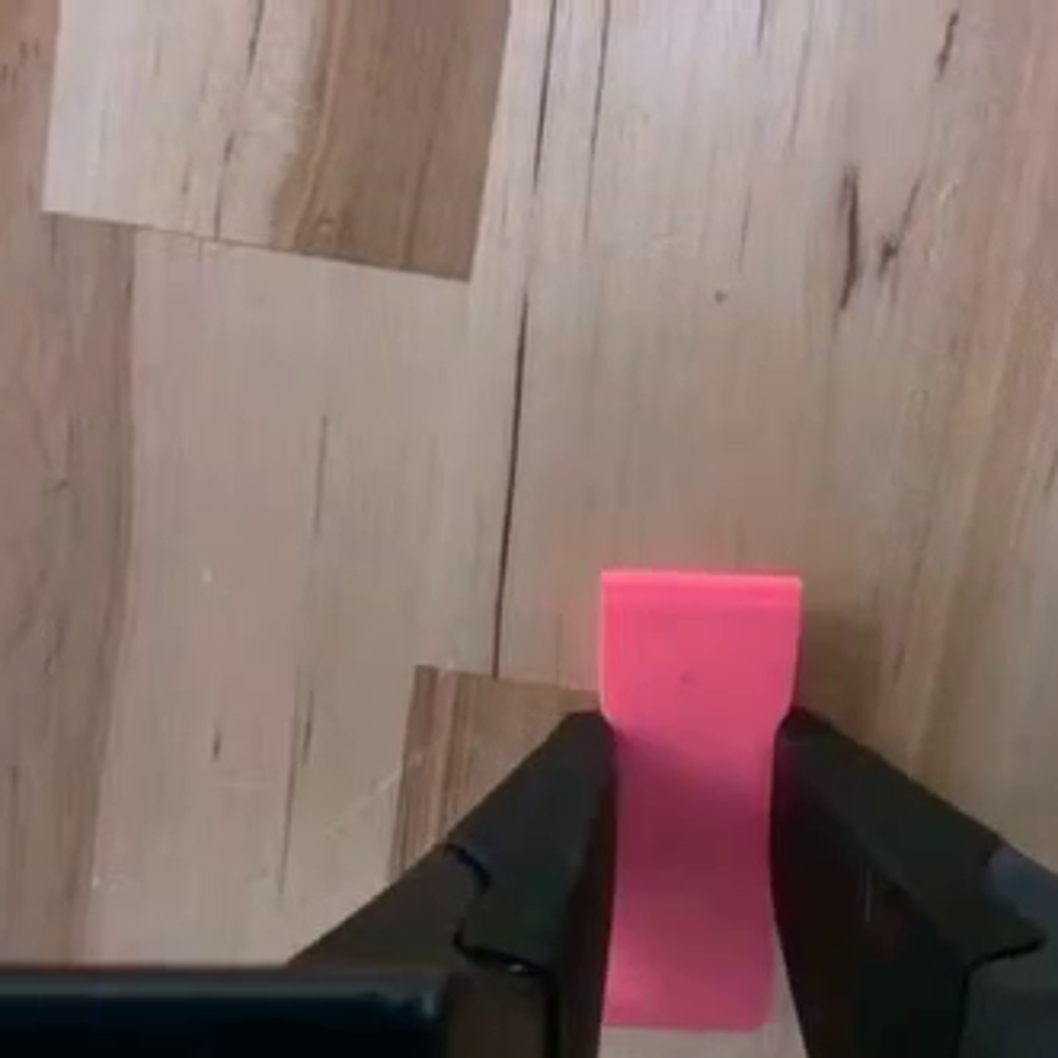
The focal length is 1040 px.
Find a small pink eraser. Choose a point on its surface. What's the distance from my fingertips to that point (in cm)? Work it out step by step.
Where the fingertips would meet: pixel (704, 764), depth ≈ 11.0 cm
Small pink eraser: pixel (698, 720), depth ≈ 9.8 cm
Ahead = object depth - fingertip depth = 9.8 - 11.0 = -1.2 cm
Right of the fingertips ≈ -0.2 cm
Down from the fingertips ≈ -0.6 cm
Straight-line distance = √(ahead² + right² + down²) = √((-1.2)² + (-0.2)² + (-0.6)²) = 1.4 cm
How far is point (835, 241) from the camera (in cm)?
10.4
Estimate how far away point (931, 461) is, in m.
0.108
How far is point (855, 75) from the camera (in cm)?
10.2
